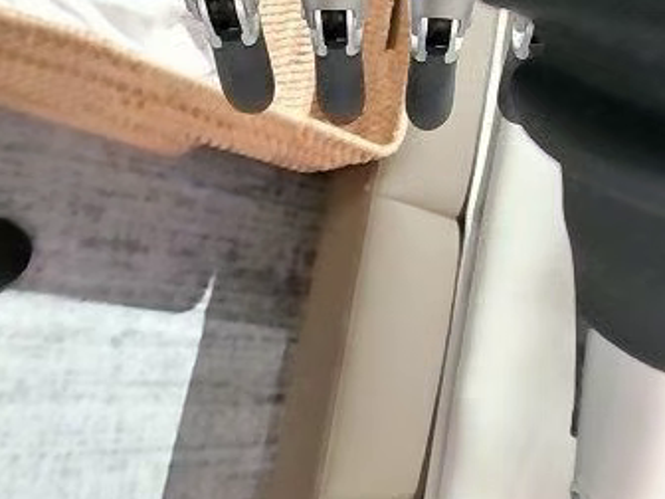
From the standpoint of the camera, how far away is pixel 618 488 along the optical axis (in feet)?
0.265

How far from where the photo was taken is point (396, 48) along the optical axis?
0.505m

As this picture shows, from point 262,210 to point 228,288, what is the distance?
9.0cm

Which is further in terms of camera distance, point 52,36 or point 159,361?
point 159,361

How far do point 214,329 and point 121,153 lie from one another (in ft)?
0.627

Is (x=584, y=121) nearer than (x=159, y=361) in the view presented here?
Yes

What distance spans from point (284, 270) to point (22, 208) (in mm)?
253

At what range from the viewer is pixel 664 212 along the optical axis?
0.059 meters

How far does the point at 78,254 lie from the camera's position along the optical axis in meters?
0.569

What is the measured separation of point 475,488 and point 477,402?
0.060 meters

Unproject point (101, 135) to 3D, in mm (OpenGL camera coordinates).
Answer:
(-205, 102, -572)

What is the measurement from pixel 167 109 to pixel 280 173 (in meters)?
0.251

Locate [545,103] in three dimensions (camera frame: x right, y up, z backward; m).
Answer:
(0.024, 0.016, -0.069)

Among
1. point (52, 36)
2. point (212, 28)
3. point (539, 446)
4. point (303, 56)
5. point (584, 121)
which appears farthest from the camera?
point (303, 56)

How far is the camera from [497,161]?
50.7 cm

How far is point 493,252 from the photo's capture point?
1.591 feet

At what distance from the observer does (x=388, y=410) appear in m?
0.470

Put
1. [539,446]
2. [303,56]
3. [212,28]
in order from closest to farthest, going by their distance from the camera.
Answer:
[212,28] < [539,446] < [303,56]

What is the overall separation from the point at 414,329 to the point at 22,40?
322 millimetres

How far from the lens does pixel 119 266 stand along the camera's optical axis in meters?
0.587

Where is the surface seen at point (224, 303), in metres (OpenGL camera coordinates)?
(-0.108, -0.055, -0.640)

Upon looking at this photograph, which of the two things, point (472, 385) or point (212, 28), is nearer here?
point (212, 28)

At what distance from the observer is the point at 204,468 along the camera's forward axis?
0.625 meters
